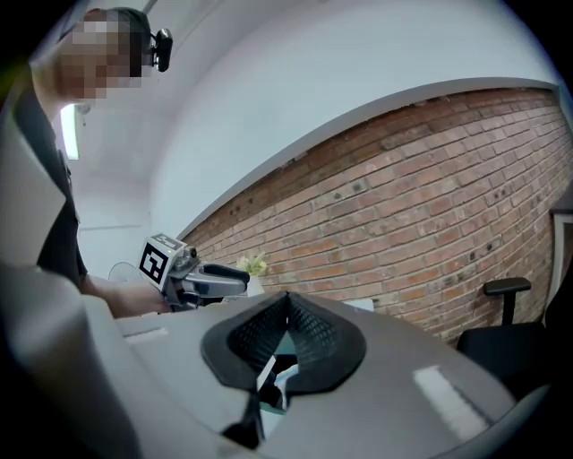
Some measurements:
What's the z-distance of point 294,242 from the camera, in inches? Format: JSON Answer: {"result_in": 25.1}
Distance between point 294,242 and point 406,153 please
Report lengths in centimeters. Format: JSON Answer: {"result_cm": 60.6}
